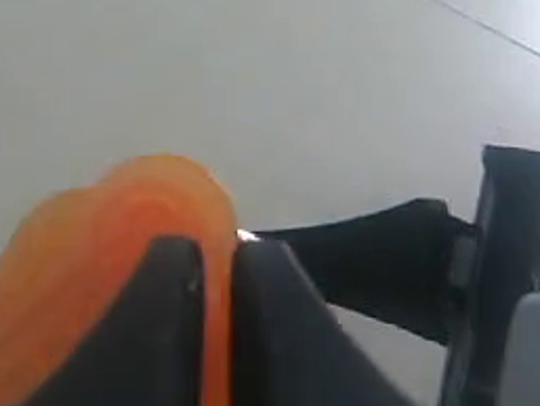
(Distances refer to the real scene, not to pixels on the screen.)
A straight line from the spot at pixel (137, 295) to the spot at pixel (34, 3) would be five hundred sixty-eight millimetres long.
The spot at pixel (181, 310) and the spot at pixel (106, 402) are seventeen millimetres apart.
The spot at pixel (106, 402) appears at a camera distance of eighty millimetres.
In the real scene, the spot at pixel (38, 144) and the spot at pixel (185, 146) are separated by eighty-one millimetres, point to point.
